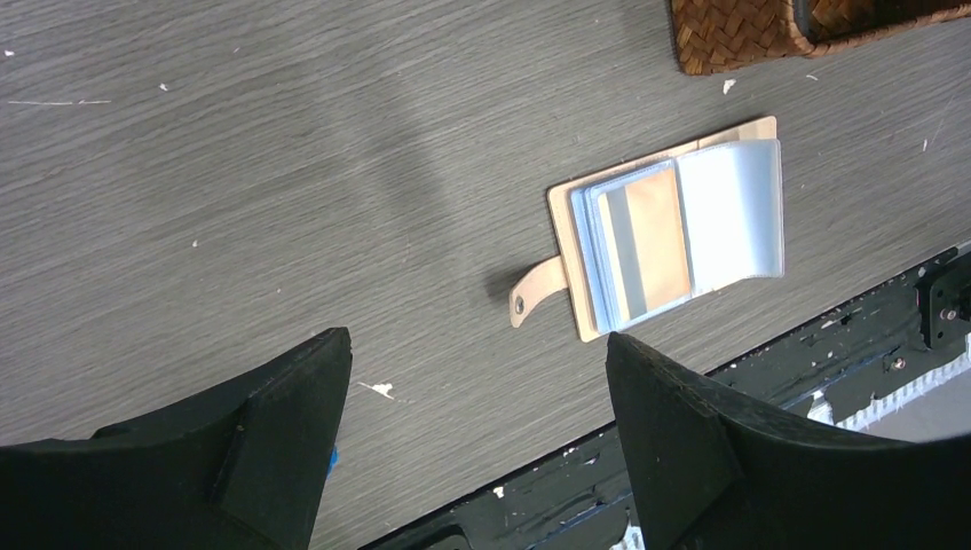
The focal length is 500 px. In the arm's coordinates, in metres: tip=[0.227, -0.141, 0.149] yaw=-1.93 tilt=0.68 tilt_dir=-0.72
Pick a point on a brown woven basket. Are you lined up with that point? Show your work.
Brown woven basket: pixel (736, 33)
Spot straight below the gripper: (411, 251)
Error right in the picture ≈ 0.159 m
Error up in the picture ≈ 0.112 m
Picture right, in the arm's axes = (cos(yaw), sin(yaw)) = (cos(-1.93), sin(-1.93)) = (-0.352, -0.936)
Picture up, in the arm's axes = (-sin(yaw), cos(yaw)) = (0.936, -0.352)
Move = error right × picture right + error up × picture up = 0.159 × (-0.352, -0.936) + 0.112 × (0.936, -0.352) = (0.049, -0.188) m
Goal = tip + move = (0.227, -0.141) + (0.049, -0.188) = (0.276, -0.329) m
Distance to move = √(0.049² + (-0.188)²) = 0.194 m
Lined up (within 0.02 m)? 0.194 ≥ 0.02, so no
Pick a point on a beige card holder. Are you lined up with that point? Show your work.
Beige card holder: pixel (558, 274)
Spot straight below the gripper: (411, 251)
Error right in the picture ≈ 0.089 m
Error up in the picture ≈ -0.019 m
Picture right, in the arm's axes = (cos(yaw), sin(yaw)) = (cos(-1.93), sin(-1.93)) = (-0.352, -0.936)
Picture up, in the arm's axes = (-sin(yaw), cos(yaw)) = (0.936, -0.352)
Move = error right × picture right + error up × picture up = 0.089 × (-0.352, -0.936) + (-0.019) × (0.936, -0.352) = (-0.049, -0.077) m
Goal = tip + move = (0.227, -0.141) + (-0.049, -0.077) = (0.178, -0.218) m
Distance to move = √((-0.049)² + (-0.077)²) = 0.091 m
Lined up (within 0.02 m)? 0.091 ≥ 0.02, so no
